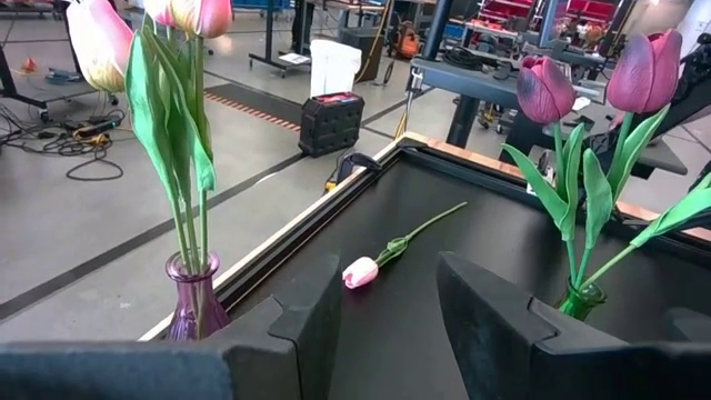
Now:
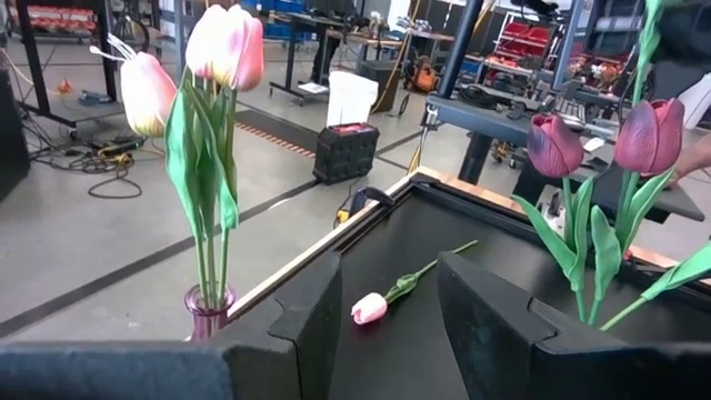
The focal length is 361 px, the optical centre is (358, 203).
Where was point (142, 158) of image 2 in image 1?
[120, 138]
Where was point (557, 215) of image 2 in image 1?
[545, 174]
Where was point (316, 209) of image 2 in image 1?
[303, 182]
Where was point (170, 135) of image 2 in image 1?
[131, 86]
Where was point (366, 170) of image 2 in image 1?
[352, 141]
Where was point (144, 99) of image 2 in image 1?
[98, 47]
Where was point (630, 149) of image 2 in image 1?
[624, 87]
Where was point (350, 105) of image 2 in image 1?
[333, 73]
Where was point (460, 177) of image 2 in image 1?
[447, 141]
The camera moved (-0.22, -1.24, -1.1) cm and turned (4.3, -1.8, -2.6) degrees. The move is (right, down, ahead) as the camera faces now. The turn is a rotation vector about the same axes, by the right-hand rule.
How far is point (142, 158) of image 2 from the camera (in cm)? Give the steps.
Same point in image 1: (120, 138)
Lens distortion: small
Corrected for the turn = (120, 138) rotated by (-4.3, 1.8, 2.6) degrees = (141, 157)
Disparity in x = 141 − 142 = -1 px, too small to triangulate
Depth by eye ≈ 251.5 cm
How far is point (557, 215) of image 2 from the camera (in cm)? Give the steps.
Same point in image 1: (545, 174)
Lens distortion: small
Corrected for the turn = (545, 174) rotated by (-4.3, 1.8, 2.6) degrees = (560, 210)
Disparity in y = 210 − 215 = -5 px, too small to triangulate
Depth by eye ≈ 81.9 cm
